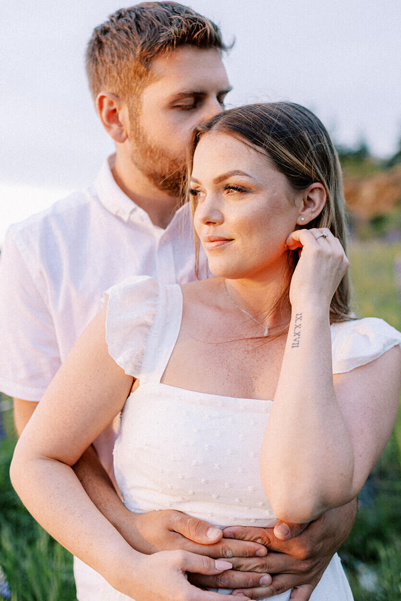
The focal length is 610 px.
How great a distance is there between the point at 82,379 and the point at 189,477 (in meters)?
0.39

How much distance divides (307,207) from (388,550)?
93.8 inches

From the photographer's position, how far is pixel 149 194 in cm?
233

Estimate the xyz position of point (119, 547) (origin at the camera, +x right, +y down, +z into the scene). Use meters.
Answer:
(-0.21, 0.65, 1.61)

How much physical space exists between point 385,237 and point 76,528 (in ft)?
28.5

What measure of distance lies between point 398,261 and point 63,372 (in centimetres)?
385

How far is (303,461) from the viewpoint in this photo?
1.45 m

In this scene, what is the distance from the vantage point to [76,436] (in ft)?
5.51

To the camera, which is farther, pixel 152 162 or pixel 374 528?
pixel 374 528

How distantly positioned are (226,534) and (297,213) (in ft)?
3.01

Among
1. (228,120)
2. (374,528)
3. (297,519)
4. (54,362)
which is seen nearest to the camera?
(297,519)

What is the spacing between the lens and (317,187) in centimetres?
182

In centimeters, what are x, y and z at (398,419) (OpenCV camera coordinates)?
(129, 77, 395)

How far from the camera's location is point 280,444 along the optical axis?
1454mm

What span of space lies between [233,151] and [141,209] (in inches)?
24.2

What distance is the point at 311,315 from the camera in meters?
1.58

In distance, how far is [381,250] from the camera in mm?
7486

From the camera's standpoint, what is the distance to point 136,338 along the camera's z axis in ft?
5.44

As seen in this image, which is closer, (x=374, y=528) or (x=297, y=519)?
(x=297, y=519)

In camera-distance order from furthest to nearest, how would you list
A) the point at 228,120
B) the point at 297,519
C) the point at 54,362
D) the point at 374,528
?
the point at 374,528 > the point at 54,362 > the point at 228,120 > the point at 297,519

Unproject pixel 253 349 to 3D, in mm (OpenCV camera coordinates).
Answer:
(154, 141, 1759)

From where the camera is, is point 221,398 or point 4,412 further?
point 4,412

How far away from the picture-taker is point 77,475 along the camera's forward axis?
5.91 ft
